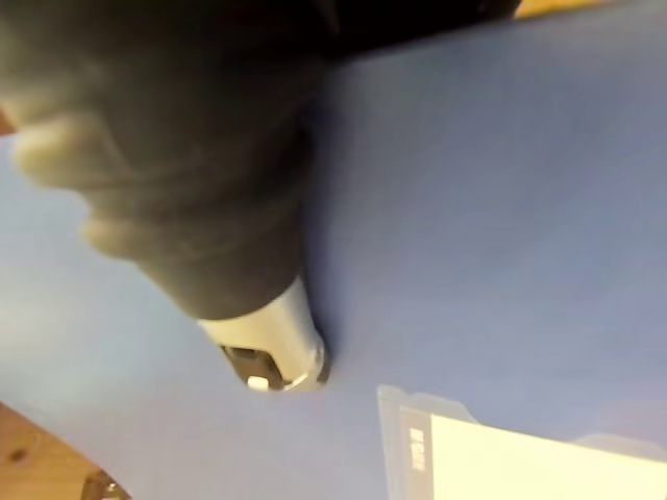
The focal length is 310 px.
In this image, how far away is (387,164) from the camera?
14.9cm

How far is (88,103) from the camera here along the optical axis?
0.340 feet

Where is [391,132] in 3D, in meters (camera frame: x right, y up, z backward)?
(0.031, 0.059, -0.145)

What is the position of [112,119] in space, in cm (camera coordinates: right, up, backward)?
(-7.1, 4.8, -10.7)

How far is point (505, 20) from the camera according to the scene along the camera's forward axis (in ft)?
0.399

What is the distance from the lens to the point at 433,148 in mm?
142

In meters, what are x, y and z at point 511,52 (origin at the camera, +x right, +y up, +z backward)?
(0.073, 0.082, -0.123)

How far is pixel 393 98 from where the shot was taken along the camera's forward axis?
0.139 m

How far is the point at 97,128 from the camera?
0.109 metres

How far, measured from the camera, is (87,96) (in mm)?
102

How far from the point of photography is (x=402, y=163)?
5.79 inches

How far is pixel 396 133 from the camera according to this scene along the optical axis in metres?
0.144
